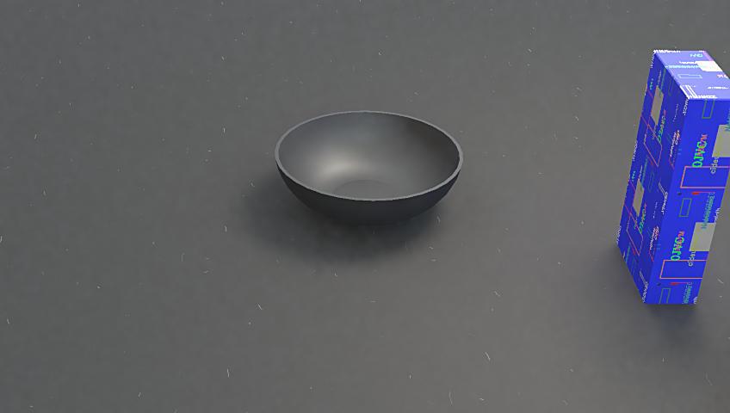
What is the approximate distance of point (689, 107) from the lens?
0.678 metres

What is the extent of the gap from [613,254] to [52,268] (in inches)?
18.05

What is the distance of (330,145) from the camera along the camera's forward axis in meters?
0.923

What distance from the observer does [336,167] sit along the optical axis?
0.918 meters

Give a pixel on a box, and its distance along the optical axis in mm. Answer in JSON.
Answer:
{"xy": [677, 176], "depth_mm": 707}

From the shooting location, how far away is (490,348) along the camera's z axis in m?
0.716

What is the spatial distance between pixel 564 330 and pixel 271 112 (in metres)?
0.433

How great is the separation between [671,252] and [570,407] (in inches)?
6.15

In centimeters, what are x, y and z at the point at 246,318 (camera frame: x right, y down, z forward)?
(-8.9, 8.4, 73.8)

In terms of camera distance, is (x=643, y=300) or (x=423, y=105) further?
(x=423, y=105)

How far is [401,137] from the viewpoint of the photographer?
0.926 meters

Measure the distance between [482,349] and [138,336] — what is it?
0.821 ft

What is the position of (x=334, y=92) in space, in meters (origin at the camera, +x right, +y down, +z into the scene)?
(-0.034, -0.125, 1.082)

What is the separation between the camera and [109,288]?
2.510 ft

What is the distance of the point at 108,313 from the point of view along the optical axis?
73.9 cm

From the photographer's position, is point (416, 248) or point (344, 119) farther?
point (344, 119)

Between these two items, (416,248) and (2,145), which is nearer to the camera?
(416,248)

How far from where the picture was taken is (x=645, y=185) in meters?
0.766
